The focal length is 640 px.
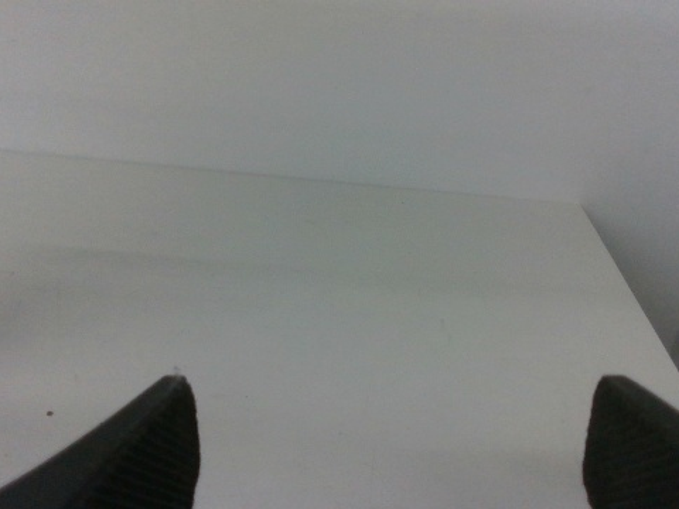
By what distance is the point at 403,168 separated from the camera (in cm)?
62.6

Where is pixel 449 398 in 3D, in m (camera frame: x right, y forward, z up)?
(0.064, 0.372, -0.084)

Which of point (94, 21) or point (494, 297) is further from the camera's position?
point (94, 21)

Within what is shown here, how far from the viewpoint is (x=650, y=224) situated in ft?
2.09

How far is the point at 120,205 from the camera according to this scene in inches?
22.18

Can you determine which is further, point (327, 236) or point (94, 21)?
point (94, 21)

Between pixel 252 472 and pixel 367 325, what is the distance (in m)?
0.14

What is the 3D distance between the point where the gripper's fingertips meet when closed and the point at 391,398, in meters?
0.26

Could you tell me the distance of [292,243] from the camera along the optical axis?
1.722ft

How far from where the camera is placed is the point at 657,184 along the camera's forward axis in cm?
61.8

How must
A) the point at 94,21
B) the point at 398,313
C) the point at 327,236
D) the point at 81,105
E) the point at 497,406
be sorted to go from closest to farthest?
1. the point at 497,406
2. the point at 398,313
3. the point at 327,236
4. the point at 94,21
5. the point at 81,105

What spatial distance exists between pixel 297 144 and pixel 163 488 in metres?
0.54

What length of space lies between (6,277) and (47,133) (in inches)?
9.14

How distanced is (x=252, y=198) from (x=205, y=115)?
0.10 meters

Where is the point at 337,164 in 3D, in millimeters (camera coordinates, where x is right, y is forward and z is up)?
(-2, 629, 88)

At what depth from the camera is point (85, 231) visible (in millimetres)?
520

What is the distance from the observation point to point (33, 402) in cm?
34.7

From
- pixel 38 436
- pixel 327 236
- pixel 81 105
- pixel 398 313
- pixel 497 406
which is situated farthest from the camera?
pixel 81 105

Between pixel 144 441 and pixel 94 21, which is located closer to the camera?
pixel 144 441

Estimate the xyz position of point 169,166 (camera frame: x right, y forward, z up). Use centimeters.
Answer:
(-17.0, 64.1, 8.8)

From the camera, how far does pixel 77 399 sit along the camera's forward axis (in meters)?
0.35

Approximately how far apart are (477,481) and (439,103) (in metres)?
0.37

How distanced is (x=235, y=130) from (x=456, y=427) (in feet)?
1.25

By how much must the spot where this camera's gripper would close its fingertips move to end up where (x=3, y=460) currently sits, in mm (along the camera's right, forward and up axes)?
(-171, 193, -66)

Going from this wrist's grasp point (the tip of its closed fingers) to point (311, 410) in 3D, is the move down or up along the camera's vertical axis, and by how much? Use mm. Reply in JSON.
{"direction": "down", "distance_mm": 54}

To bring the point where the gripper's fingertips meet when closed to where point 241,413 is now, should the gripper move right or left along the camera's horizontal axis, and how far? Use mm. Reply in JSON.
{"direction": "left", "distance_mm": 63}

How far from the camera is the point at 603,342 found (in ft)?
1.42
